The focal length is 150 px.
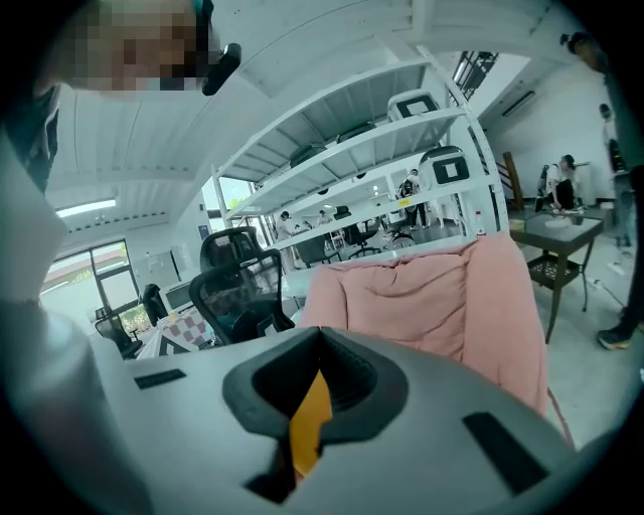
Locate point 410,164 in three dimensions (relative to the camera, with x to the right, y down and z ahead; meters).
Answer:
(3.274, -3.401, 4.784)

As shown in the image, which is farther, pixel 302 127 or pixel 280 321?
pixel 302 127

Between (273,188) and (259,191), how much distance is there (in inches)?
4.66

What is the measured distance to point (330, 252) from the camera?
1.904 meters

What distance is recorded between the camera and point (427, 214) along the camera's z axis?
3542 millimetres

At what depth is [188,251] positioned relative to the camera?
3.329 meters

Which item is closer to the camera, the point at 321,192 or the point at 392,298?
the point at 392,298

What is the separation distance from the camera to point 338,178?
1.321 meters

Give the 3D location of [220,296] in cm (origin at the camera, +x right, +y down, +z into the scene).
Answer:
(-43.0, 17.6, 55.6)

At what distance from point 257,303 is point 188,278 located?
3.939 metres

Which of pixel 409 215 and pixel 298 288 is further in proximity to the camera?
pixel 409 215

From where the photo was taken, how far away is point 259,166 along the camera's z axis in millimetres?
1353

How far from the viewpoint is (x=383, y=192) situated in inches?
230.08

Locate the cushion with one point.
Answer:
[307, 422]

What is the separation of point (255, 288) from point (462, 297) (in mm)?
818

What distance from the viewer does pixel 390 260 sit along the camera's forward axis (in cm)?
46.3

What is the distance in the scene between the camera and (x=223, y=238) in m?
0.577

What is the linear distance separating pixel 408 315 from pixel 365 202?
6.576 m
